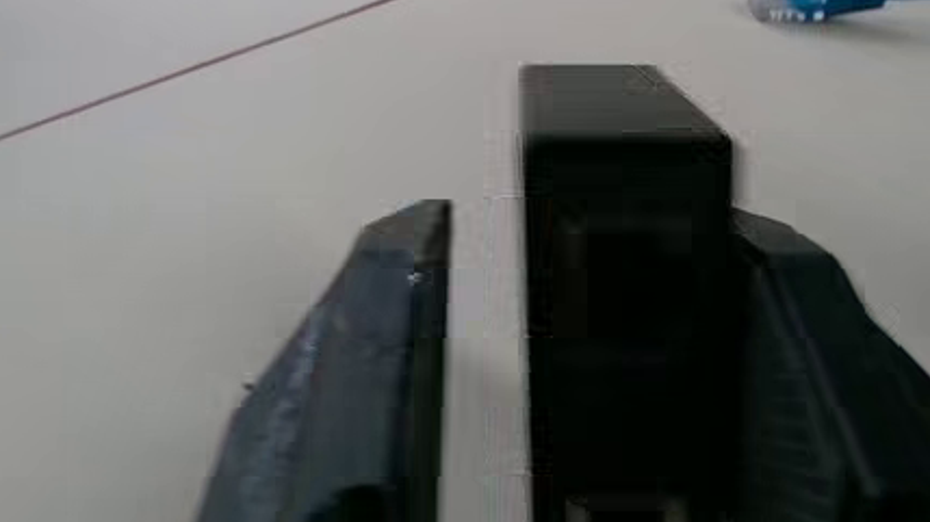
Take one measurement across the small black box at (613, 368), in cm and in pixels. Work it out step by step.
True size ≈ 1.9 cm
Endpoints: (527, 371), (735, 365)
Apparent size = √((735 − 527)² + (371 − 365)²) = 208 px
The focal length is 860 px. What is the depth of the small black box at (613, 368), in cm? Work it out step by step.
Distance from the camera = focal length × true size ÷ apparent size = 860 × 1.9 ÷ 208 = 7.9 cm
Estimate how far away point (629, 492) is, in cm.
8.0
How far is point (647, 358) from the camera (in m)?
0.077
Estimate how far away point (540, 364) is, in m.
0.078
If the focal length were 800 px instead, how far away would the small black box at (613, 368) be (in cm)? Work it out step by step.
Distance from the camera = focal length × true size ÷ apparent size = 800 × 1.9 ÷ 208 = 7.3 cm
